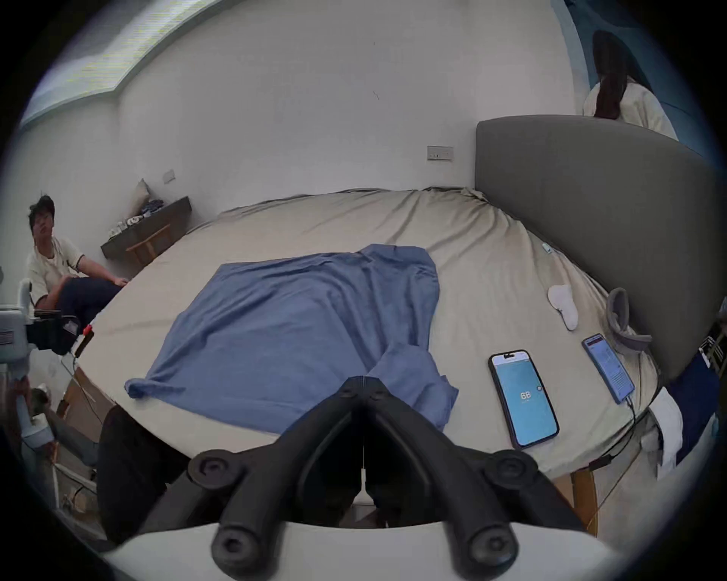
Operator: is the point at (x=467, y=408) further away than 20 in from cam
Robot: No
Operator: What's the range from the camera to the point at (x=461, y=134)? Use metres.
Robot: 1.055 m
